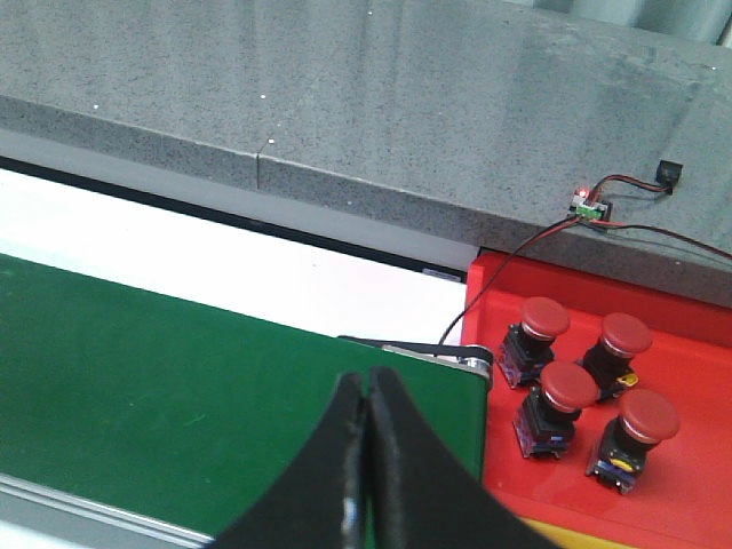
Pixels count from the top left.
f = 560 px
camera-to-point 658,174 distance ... 22.2 inches
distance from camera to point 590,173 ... 22.2 inches
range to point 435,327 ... 20.2 inches
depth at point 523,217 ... 19.4 inches
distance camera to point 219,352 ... 14.8 inches
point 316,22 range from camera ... 30.3 inches
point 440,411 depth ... 14.4 inches
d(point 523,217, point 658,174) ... 6.9 inches
